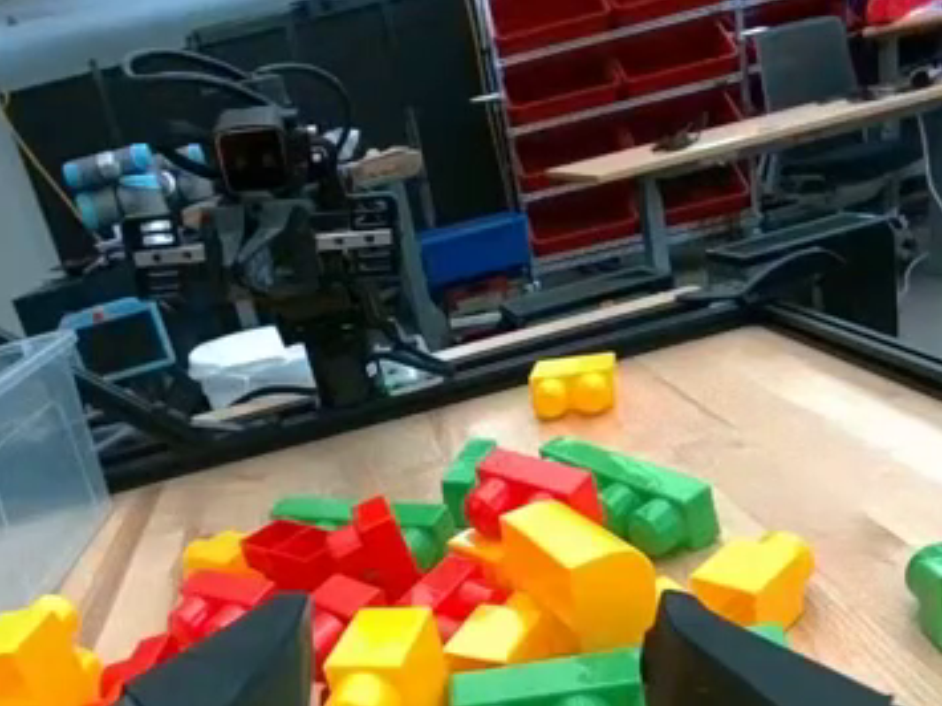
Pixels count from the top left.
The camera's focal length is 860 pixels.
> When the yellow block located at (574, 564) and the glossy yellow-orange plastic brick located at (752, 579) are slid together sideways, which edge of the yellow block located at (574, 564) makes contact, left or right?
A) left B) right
B
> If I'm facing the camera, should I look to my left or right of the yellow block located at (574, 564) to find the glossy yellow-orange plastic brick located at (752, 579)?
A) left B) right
A
